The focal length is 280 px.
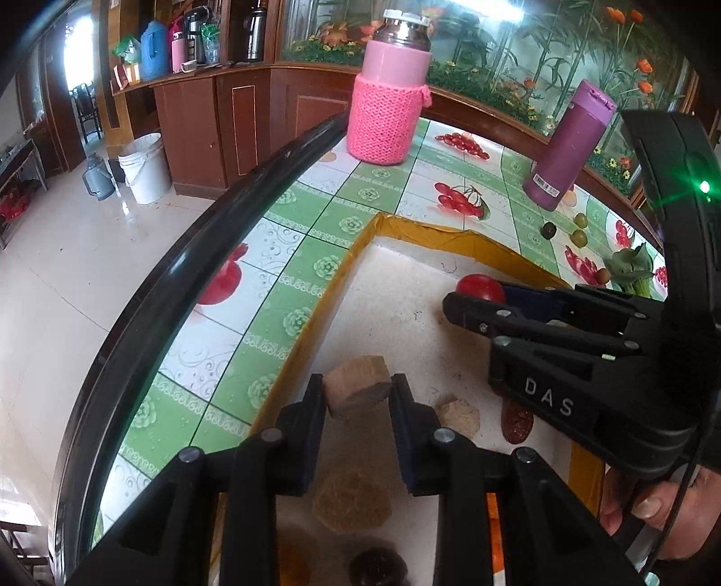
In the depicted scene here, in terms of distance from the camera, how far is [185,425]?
12.2cm

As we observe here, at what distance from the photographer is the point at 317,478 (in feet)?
0.392

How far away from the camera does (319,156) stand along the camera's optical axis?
274mm

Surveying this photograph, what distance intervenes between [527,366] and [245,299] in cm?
15.9

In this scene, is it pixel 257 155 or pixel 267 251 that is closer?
pixel 267 251

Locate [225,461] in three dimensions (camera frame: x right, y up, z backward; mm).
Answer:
(-40, -46, -68)

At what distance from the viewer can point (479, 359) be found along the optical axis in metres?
0.171

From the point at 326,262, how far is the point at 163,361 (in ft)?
0.427

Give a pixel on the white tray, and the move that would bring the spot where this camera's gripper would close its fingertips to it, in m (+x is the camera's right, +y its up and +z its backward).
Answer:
[406,271], offset (0.037, 0.063, -0.068)

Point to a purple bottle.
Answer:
(570, 144)

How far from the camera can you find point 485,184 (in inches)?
12.40

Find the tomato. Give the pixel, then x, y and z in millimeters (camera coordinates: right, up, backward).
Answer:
(480, 287), at (73, 13, -150)

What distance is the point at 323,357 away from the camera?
0.155 metres

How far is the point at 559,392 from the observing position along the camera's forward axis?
0.062 metres

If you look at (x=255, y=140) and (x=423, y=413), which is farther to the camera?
(x=255, y=140)

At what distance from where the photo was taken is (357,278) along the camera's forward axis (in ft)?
0.614

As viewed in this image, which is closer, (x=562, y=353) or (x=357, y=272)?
(x=562, y=353)

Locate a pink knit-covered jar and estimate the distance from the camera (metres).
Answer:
(388, 90), 0.204 metres

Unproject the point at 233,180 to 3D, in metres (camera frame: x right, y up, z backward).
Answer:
(-0.630, 0.669, -1.207)

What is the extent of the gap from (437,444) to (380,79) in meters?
0.293

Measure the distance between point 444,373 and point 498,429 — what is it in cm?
5.3
